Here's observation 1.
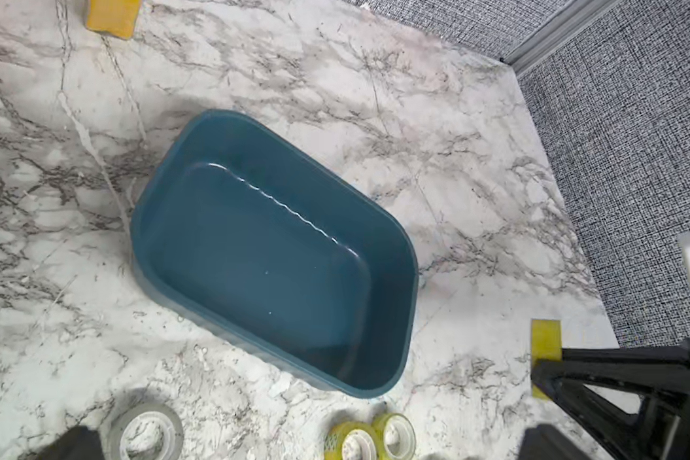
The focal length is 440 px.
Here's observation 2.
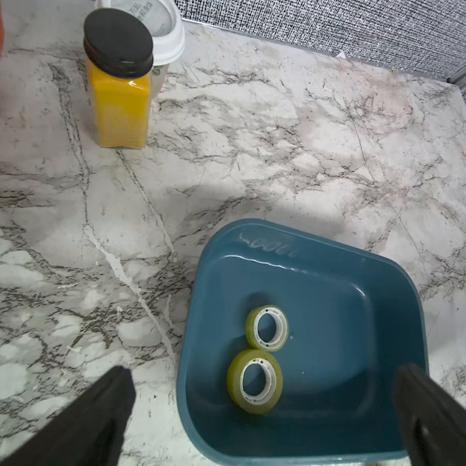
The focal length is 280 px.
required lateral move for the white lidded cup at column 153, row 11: Left.
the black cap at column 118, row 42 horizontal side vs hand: Left.
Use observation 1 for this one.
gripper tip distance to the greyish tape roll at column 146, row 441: 25.9 cm.
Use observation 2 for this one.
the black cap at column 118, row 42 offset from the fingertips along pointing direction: 14.8 cm.
